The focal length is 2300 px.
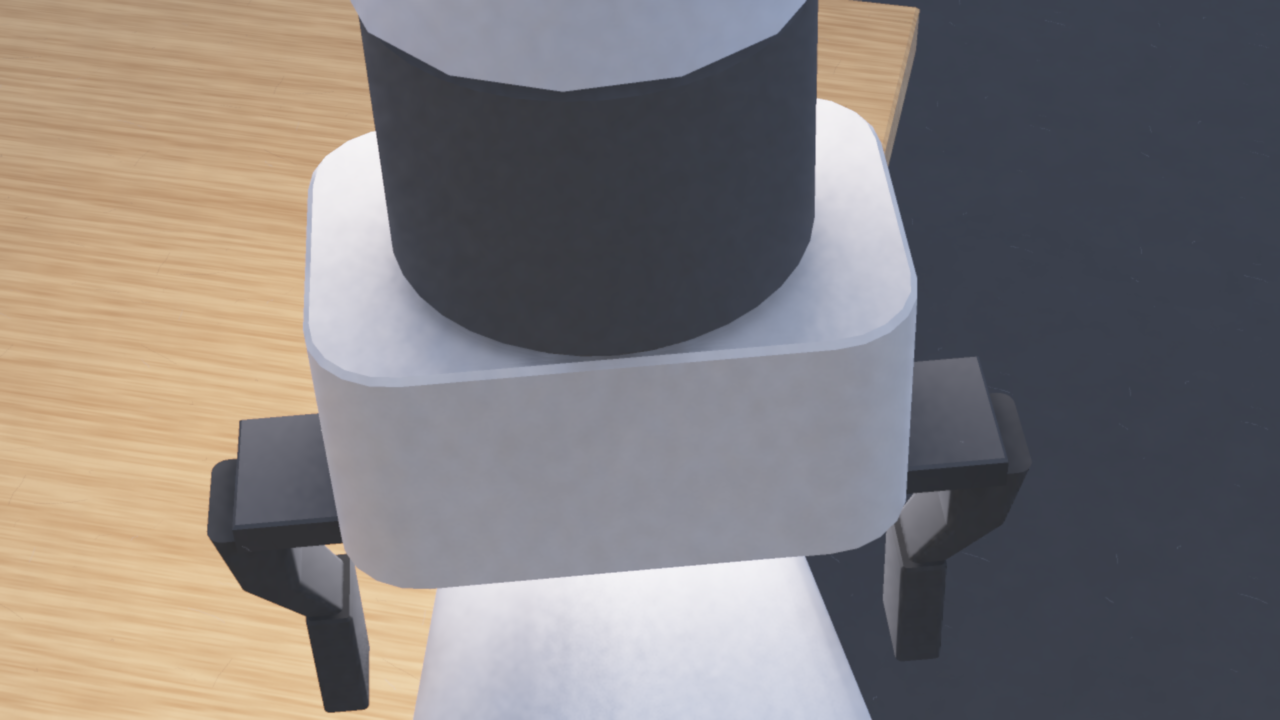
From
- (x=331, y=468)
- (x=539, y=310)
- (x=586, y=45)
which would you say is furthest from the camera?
(x=331, y=468)

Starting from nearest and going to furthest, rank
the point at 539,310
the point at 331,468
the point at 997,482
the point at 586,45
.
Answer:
the point at 586,45
the point at 539,310
the point at 331,468
the point at 997,482

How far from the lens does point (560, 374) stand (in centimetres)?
30.4

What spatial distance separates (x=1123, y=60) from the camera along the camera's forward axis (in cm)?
282.4

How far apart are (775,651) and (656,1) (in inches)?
5.20

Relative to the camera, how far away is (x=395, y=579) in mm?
330

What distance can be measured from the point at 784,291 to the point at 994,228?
2.263m

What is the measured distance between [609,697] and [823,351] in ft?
0.233

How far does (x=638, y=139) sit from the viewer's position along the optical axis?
277mm

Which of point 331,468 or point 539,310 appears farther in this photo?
point 331,468

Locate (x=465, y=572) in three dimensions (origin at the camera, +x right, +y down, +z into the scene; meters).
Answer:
(-0.025, 0.030, 0.328)

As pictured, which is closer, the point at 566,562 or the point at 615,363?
the point at 615,363

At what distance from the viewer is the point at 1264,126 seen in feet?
8.884

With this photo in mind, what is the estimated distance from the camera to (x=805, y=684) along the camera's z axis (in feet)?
1.175

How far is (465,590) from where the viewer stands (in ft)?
1.263

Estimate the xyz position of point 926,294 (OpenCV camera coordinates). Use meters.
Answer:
(0.304, -0.070, 2.445)

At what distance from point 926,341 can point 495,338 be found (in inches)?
82.75

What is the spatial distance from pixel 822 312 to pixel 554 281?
0.039 m

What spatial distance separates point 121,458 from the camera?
96.8 centimetres

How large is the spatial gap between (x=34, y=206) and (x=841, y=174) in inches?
33.38

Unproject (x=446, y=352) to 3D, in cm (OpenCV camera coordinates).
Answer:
(-2.6, -0.1, 30.6)

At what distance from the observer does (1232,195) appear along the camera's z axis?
2.594 m
